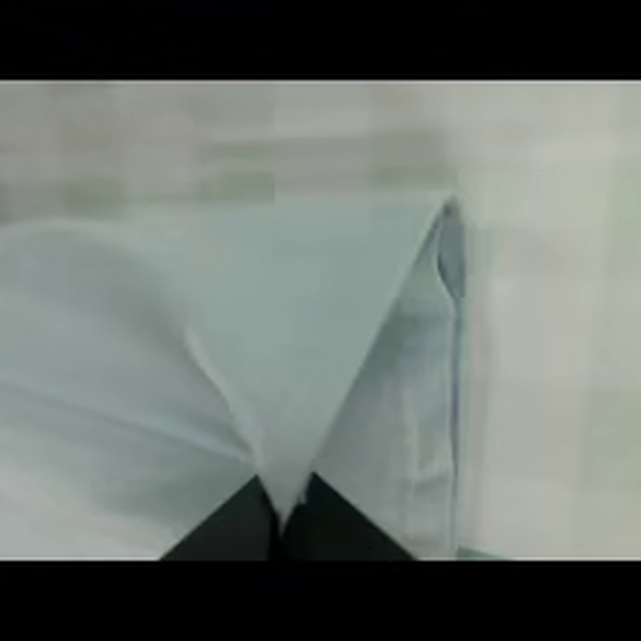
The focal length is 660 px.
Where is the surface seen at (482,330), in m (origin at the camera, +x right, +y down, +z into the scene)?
(0.078, -0.010, 0.252)

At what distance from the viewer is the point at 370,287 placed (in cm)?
26.5

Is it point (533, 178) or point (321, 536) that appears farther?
point (533, 178)

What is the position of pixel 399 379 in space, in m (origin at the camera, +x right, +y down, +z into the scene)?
(0.051, 0.010, 0.275)

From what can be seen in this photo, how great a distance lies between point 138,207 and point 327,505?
7.97 inches

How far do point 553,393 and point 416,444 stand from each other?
6.2cm

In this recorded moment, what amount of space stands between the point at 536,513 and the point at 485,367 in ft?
0.22

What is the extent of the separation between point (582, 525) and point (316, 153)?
7.14 inches

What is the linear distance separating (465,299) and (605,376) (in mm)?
56

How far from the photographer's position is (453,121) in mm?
231

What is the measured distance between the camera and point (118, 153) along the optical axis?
30.9 cm

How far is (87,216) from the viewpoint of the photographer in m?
0.33

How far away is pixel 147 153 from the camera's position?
0.30 meters

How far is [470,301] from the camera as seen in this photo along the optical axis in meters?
0.25

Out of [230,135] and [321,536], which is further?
[230,135]

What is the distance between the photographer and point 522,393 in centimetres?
25.3

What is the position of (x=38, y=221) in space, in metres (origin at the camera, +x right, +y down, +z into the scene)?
(-0.127, -0.071, 0.347)

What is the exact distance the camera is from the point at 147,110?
0.961 ft

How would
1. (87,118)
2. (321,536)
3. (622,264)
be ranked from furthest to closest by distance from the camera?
(87,118) > (622,264) > (321,536)

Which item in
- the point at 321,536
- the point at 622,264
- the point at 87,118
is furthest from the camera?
the point at 87,118

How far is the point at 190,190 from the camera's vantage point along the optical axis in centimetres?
29.6

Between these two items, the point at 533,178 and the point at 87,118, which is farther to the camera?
the point at 87,118

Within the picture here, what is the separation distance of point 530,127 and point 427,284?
0.07 meters
